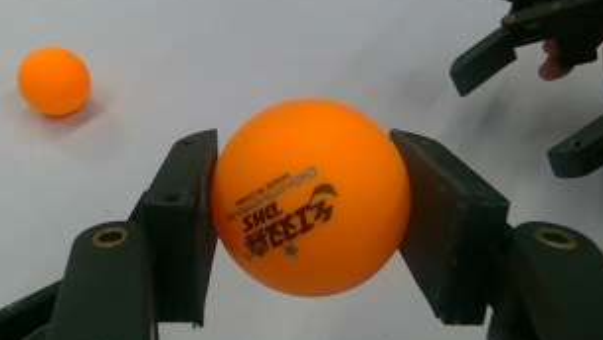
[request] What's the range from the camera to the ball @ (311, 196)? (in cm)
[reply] 8.3 centimetres
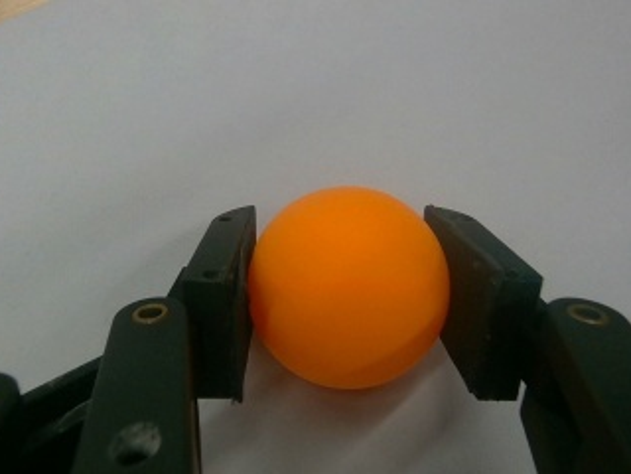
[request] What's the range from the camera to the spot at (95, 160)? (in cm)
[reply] 12.7 centimetres
